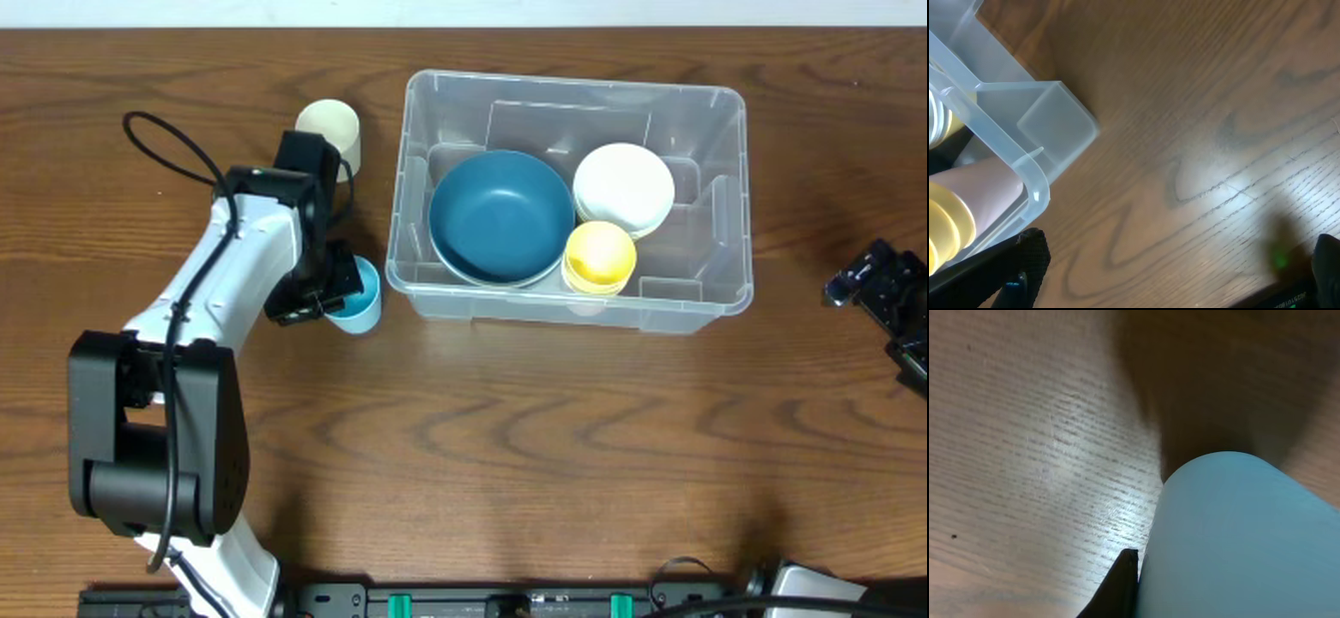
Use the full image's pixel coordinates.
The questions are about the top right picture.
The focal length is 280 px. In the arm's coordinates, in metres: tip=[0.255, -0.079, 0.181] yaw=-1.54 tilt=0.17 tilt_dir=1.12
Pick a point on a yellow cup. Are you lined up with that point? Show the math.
Yellow cup: at (930, 231)
Where the gripper would land: (1207, 121)
Gap right in the image ≈ -0.200 m
Gap up in the image ≈ -0.064 m
Image right, in the arm's axes = (cos(yaw), sin(yaw)) = (cos(-1.54), sin(-1.54)) = (0.031, -1.000)
Image up, in the arm's axes = (-sin(yaw), cos(yaw)) = (1.000, 0.031)
Move = gap right × image right + gap up × image up = -0.200 × (0.031, -1.000) + (-0.064) × (1.000, 0.031) = (-0.070, 0.198) m
Target = tip + move = (0.255, -0.079) + (-0.070, 0.198) = (0.185, 0.119) m
Length of the move = √((-0.070)² + 0.198²) = 0.210 m
Lined up (within 0.02 m)? 0.210 ≥ 0.02, so no
